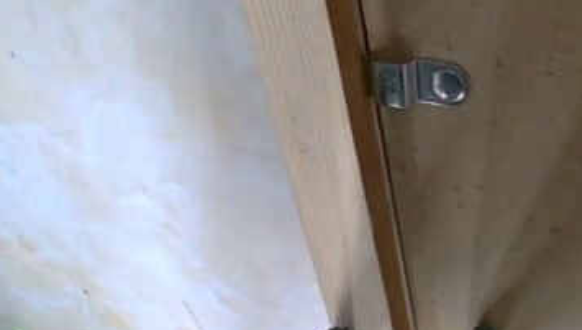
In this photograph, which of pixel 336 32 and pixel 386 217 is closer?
pixel 336 32

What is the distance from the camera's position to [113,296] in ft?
0.734

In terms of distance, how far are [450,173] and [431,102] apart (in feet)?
0.047

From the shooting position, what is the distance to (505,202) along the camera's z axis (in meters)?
0.124

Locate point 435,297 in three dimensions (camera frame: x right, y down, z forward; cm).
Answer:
(3.0, 2.8, 14.6)

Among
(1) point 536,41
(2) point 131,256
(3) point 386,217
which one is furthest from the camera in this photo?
(2) point 131,256

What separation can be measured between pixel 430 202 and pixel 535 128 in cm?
2.7

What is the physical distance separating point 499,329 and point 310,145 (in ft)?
0.183

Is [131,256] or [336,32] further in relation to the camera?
[131,256]

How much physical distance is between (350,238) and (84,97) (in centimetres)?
7.3

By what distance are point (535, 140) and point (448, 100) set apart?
0.63 inches

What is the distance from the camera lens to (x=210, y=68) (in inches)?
5.85

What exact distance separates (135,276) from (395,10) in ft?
0.418

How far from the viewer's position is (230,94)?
15.0 cm

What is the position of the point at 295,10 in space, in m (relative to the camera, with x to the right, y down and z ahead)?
(0.001, -0.024, 0.115)

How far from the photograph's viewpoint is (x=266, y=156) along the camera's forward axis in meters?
0.156

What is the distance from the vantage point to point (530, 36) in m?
0.105

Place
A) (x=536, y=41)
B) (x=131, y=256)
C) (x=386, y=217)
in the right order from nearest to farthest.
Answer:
(x=536, y=41) → (x=386, y=217) → (x=131, y=256)

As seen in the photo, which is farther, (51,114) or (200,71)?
(51,114)

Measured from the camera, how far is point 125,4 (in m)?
0.150

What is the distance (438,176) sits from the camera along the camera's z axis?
0.418 ft

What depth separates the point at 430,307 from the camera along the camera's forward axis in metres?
0.148

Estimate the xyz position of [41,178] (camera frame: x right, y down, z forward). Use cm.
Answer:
(-6.4, 0.4, 20.2)
